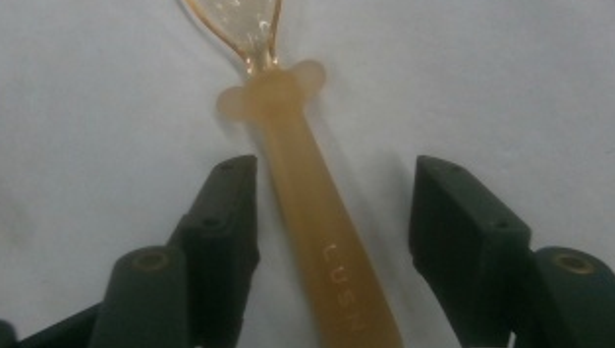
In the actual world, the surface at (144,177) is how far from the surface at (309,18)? About 6.1 cm.
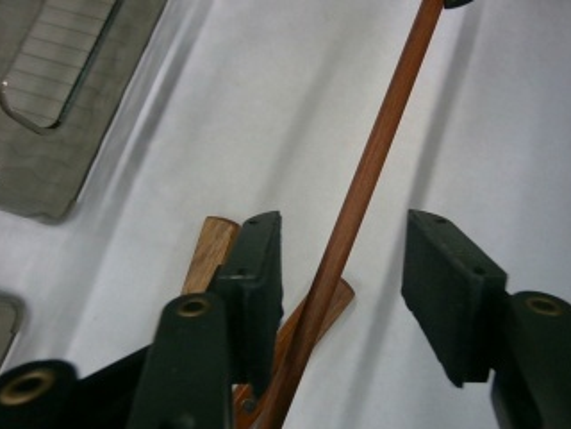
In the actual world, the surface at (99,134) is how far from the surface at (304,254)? About 11.6 cm.
